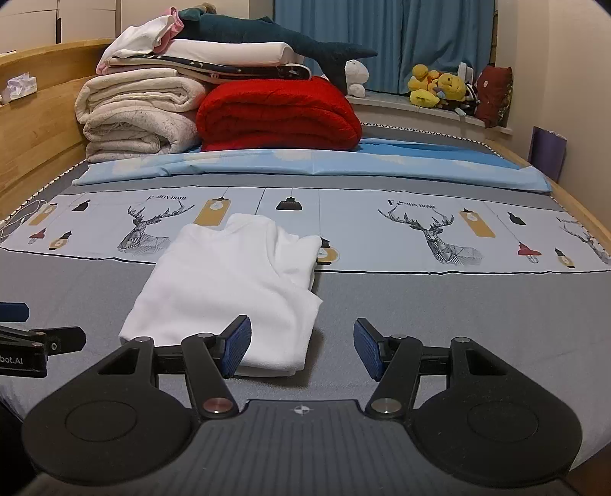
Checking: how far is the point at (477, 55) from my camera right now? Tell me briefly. Somewhere near 148.2 centimeters.
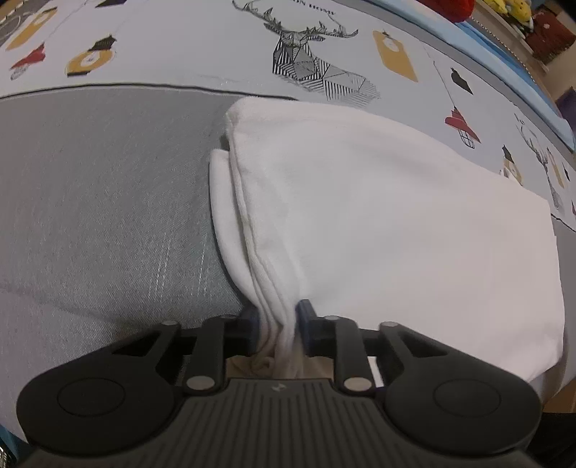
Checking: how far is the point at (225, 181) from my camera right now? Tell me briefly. Somewhere near 16.6 centimeters.
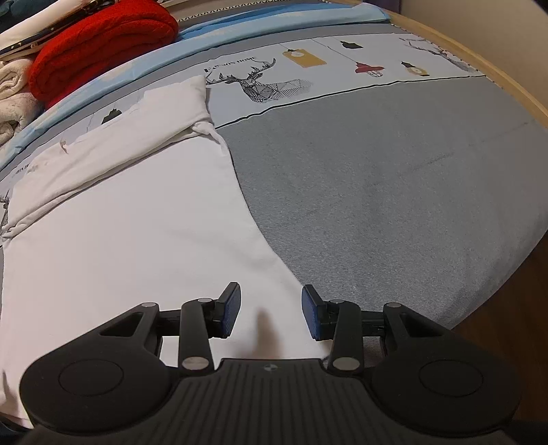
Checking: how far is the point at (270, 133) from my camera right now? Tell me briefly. Somewhere near 34.2 centimeters.
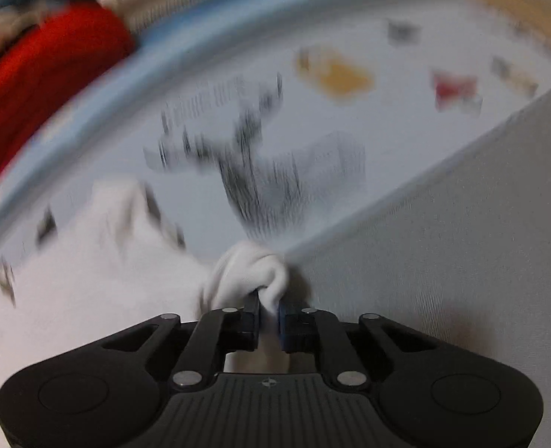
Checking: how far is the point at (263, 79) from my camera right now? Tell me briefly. Somewhere near 32.8 centimeters.
